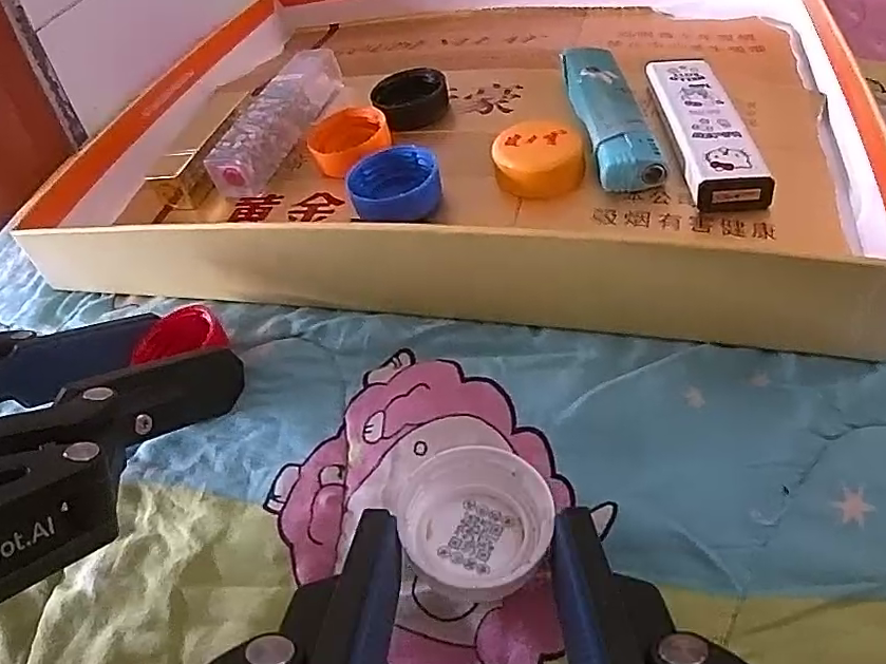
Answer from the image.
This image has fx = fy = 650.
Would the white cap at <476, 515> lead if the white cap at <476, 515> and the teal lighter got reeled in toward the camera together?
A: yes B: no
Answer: A
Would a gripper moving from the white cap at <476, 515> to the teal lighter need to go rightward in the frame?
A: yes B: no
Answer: A
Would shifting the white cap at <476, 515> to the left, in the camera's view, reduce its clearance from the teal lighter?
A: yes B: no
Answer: B
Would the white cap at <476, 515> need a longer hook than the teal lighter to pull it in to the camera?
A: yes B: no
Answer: B
